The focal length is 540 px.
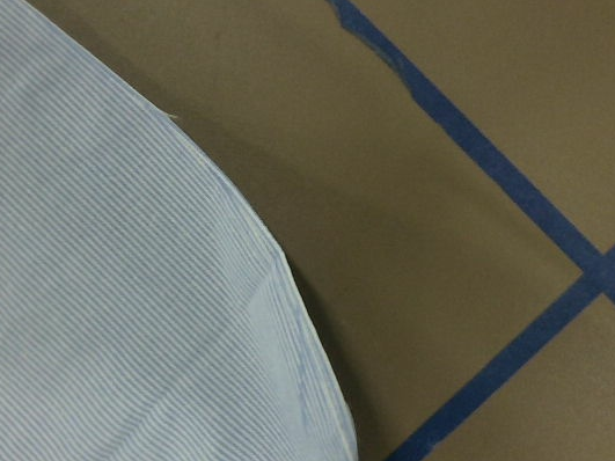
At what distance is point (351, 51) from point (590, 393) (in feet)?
0.538

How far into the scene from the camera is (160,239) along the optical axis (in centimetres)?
21.6

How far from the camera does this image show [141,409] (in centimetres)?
21.0

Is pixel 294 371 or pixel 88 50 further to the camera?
pixel 88 50

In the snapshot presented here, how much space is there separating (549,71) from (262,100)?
114 millimetres

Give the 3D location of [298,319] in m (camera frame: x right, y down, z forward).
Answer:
(-0.003, 0.032, 0.193)

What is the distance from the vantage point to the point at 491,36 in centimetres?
21.0

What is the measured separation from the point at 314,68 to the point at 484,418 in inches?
6.10

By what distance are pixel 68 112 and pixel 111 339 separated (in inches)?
3.71

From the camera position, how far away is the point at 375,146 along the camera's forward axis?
0.703 feet

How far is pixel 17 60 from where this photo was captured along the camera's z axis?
0.724ft

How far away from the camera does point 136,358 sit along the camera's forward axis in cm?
21.2

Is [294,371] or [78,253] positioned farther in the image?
[78,253]

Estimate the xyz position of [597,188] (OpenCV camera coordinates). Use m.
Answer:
(0.113, -0.017, 0.208)

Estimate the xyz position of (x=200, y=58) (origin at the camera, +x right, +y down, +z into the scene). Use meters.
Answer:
(-0.044, -0.071, 0.218)

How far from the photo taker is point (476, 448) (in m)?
0.213

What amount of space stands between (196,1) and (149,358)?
14.5cm

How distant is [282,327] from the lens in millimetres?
197

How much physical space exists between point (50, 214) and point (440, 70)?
0.168m

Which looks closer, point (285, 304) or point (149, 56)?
point (285, 304)

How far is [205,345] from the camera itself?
0.211 meters
